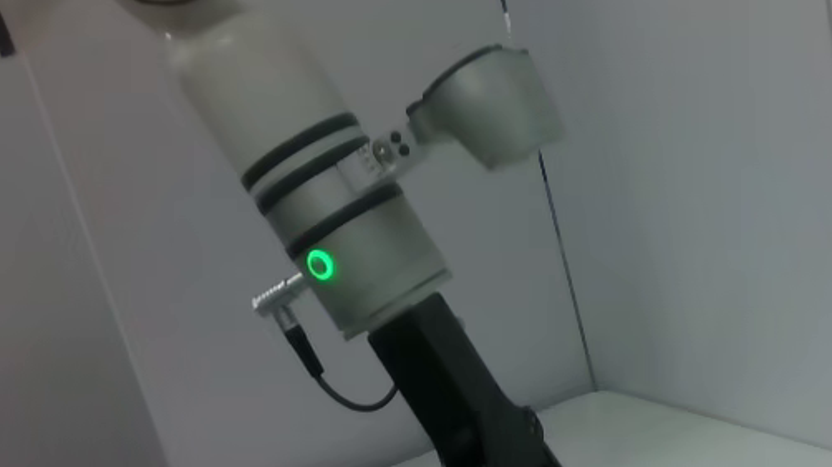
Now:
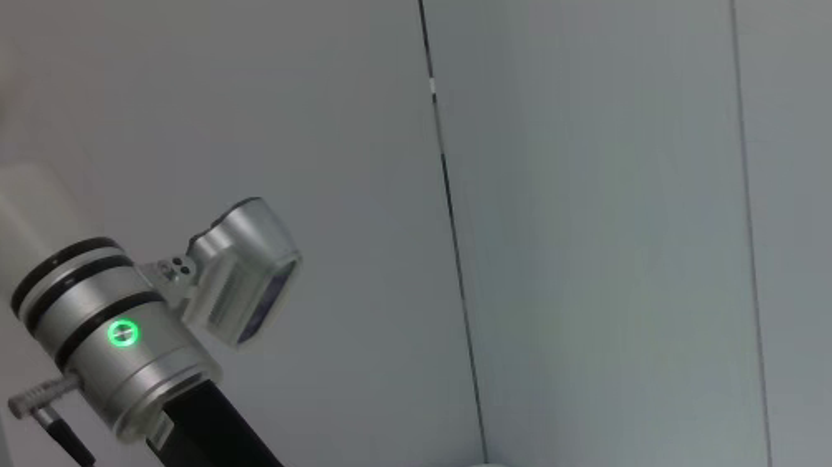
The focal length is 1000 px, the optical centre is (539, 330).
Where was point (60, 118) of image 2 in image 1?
[163, 96]
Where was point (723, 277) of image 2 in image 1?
[825, 179]
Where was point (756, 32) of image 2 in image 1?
out of view
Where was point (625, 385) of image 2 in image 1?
[732, 299]
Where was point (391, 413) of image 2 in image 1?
[502, 349]
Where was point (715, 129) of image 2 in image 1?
[805, 29]
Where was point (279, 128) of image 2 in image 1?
[366, 82]
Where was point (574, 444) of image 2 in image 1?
[684, 363]
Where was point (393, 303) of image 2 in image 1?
[492, 243]
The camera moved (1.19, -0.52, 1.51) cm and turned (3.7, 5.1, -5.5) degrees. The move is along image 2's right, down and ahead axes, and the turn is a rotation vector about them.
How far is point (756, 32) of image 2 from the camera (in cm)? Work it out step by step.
Match in image 1: out of view, so can't triangulate
Depth ≈ 56.1 cm
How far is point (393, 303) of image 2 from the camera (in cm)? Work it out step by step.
Match in image 1: (492, 243)
Lens distortion: small
Without the rotation = (492, 243) rotated by (-3.7, -5.1, 5.5) degrees = (408, 299)
Parallax in x = 408 − 393 = 15 px
Pixels from centre = 408 − 539 = -131 px
Depth = (focal length × move right − pixels from centre × move ahead) ÷ parallax = (1000 × 1.19 − (-131) × 1.51) ÷ 15 = (1190 − (-197.81)) ÷ 15 = 1387.81 ÷ 15 = 92.5 cm
